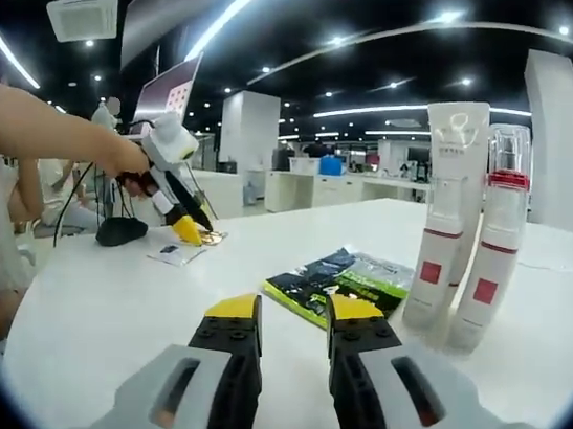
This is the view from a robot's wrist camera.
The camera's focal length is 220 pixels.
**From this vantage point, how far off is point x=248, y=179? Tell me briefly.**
It's about 456.3 centimetres away.

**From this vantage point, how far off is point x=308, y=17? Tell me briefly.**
It's about 195.2 centimetres away.

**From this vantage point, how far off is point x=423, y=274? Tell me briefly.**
It's about 13.4 centimetres away.

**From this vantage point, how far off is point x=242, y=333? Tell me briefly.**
It's about 7.7 centimetres away.

